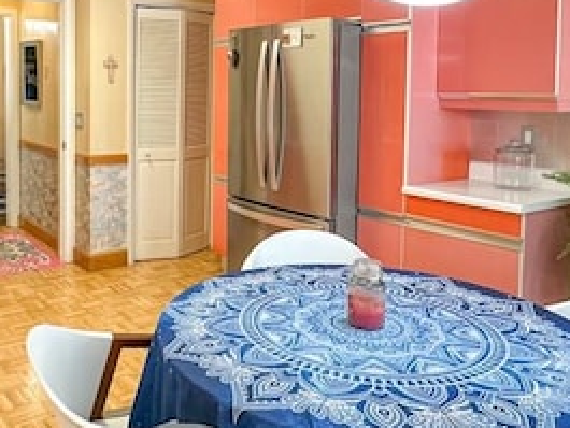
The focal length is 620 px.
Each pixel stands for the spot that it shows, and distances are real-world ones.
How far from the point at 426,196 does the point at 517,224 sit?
1.52 feet

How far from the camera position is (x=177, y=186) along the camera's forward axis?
472 cm

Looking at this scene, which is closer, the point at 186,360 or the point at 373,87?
the point at 186,360

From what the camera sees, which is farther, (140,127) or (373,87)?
(140,127)

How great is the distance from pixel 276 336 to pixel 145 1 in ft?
11.2

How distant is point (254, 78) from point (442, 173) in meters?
1.14

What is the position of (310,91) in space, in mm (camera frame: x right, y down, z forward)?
(125, -663, 3259)

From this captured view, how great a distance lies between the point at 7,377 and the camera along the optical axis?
9.24 ft

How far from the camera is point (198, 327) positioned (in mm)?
1576

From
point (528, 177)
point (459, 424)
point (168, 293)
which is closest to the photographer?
point (459, 424)

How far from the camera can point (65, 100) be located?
4.31 m

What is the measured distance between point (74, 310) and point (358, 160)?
1884 millimetres

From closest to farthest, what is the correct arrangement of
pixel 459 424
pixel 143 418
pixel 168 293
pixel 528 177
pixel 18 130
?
pixel 459 424 < pixel 143 418 < pixel 528 177 < pixel 168 293 < pixel 18 130

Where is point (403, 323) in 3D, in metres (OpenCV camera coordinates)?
(0.29, 0.26, 1.69)

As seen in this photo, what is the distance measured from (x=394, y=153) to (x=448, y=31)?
0.69 metres

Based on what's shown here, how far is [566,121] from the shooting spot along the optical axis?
126 inches

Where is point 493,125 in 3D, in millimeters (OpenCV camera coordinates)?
(1103, -501, 3469)

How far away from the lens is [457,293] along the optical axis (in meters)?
1.97

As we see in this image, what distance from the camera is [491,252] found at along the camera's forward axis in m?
2.89

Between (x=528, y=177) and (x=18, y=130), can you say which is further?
(x=18, y=130)

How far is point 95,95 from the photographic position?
4.16m

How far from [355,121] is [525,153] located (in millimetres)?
842

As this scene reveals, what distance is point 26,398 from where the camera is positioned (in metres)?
2.66
